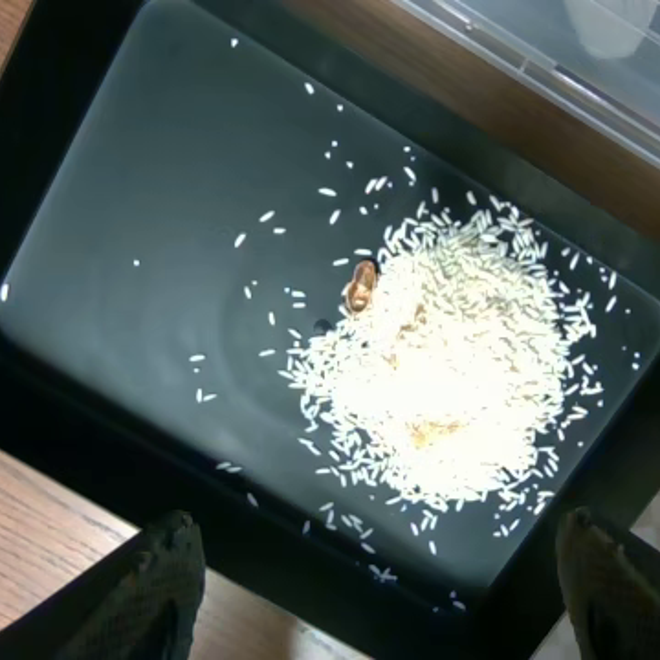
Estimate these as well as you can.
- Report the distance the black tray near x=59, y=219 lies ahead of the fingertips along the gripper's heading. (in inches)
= 6.6
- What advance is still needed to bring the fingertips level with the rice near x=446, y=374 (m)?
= 0.143
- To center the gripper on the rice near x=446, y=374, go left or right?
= right
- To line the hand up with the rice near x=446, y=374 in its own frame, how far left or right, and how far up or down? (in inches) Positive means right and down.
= 1.2, 2.1
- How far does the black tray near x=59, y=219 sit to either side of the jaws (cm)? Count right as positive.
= -12.8
